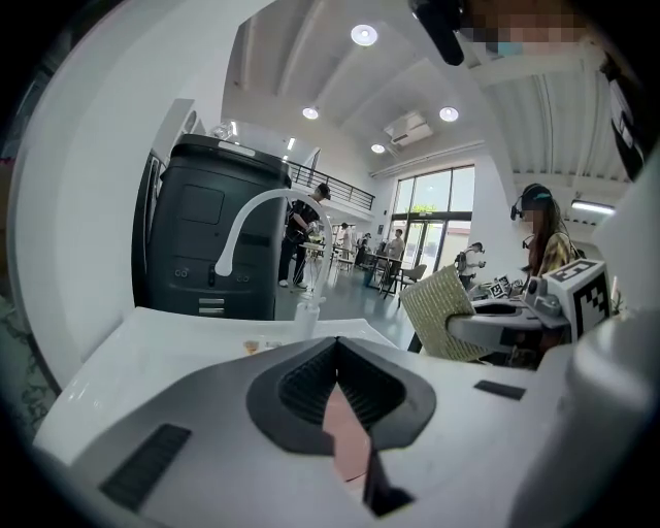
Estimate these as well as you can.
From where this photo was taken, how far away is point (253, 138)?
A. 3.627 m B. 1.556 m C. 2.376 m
A
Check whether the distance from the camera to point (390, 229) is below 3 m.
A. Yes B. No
B
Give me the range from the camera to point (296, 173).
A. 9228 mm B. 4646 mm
B
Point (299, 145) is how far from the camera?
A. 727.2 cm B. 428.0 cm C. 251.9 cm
B
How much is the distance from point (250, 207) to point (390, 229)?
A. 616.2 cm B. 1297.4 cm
A
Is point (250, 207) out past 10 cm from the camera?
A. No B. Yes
B
